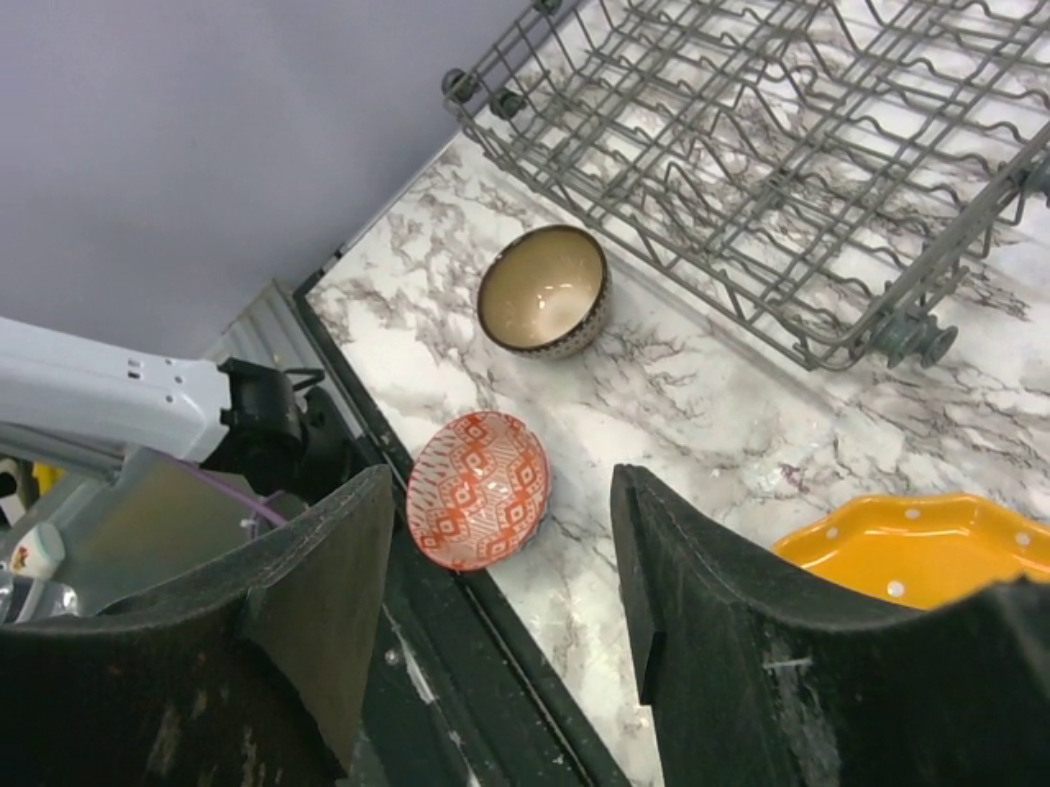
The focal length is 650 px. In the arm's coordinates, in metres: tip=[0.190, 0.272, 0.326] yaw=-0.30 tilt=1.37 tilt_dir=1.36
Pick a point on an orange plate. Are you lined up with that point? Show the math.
Orange plate: pixel (479, 484)
Going straight down, the gripper lands at: (742, 636)
Gap right in the picture ~ -0.183 m
Gap up in the picture ~ 0.127 m
Picture right, in the arm's axes = (cos(yaw), sin(yaw)) = (cos(-0.30), sin(-0.30)) = (0.955, -0.296)
Picture up, in the arm's axes = (-sin(yaw), cos(yaw)) = (0.296, 0.955)
Move = gap right * picture right + gap up * picture up = -0.183 * (0.955, -0.296) + 0.127 * (0.296, 0.955) = (-0.137, 0.175) m
New position = tip + move = (0.190, 0.272) + (-0.137, 0.175) = (0.053, 0.447) m
Distance to move = sqrt((-0.137)**2 + 0.175**2) = 0.222 m
Lined up (within 0.02 m)? 0.222 >= 0.02, so no
